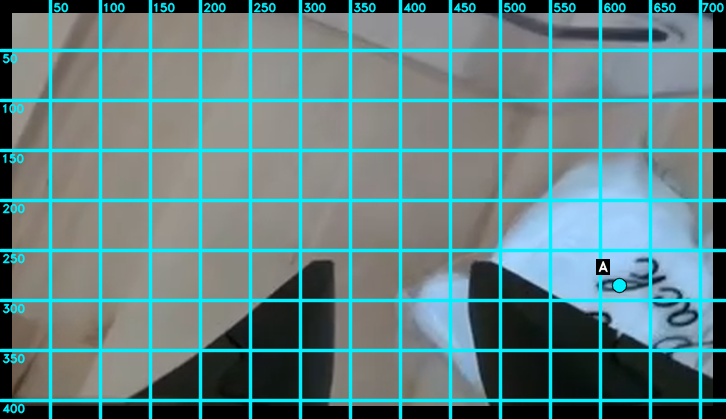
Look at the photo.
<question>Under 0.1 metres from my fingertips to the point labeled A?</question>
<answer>Yes</answer>
